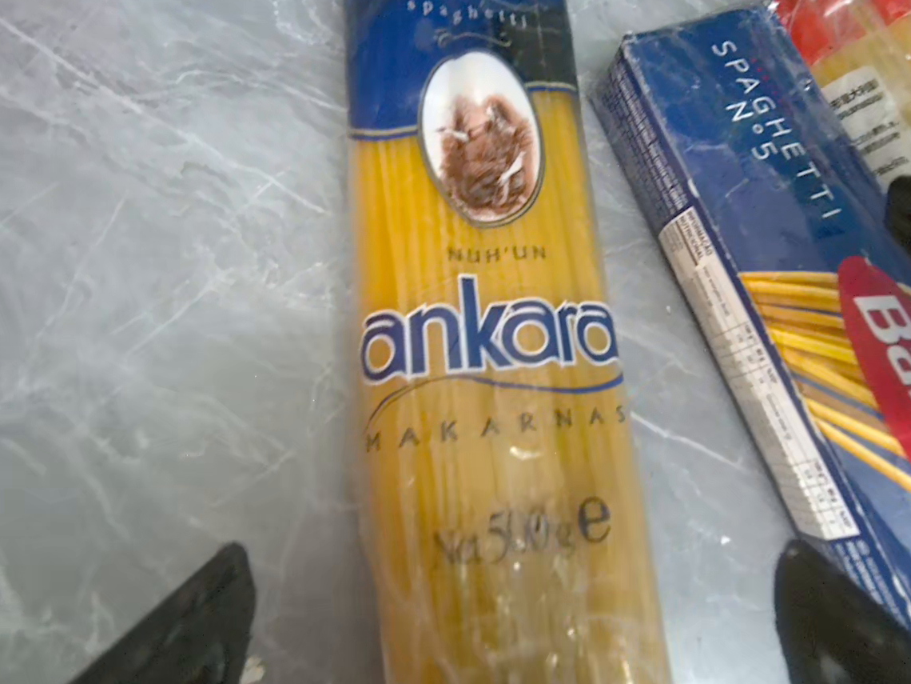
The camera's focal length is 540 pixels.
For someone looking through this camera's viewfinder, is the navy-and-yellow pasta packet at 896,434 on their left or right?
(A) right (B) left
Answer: (A) right
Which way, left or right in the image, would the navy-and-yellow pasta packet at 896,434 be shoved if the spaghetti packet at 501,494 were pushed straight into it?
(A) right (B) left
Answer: (A) right
